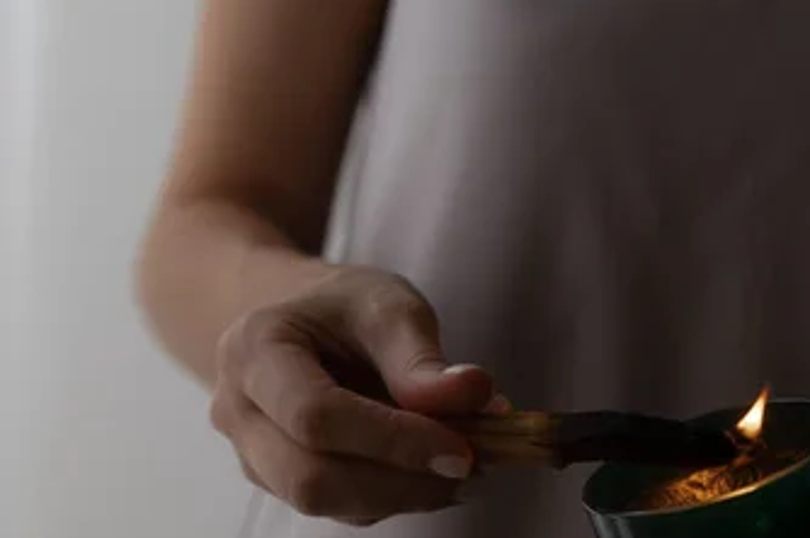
For a 3 centimetres opening, is the burning wood stick at pixel x=592, y=439 narrow enough?

Yep

